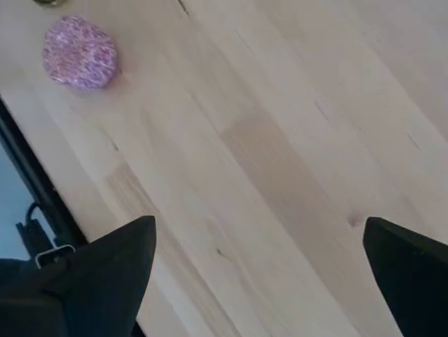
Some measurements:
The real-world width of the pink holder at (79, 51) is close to 7 cm.
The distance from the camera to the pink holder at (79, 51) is 29 cm.
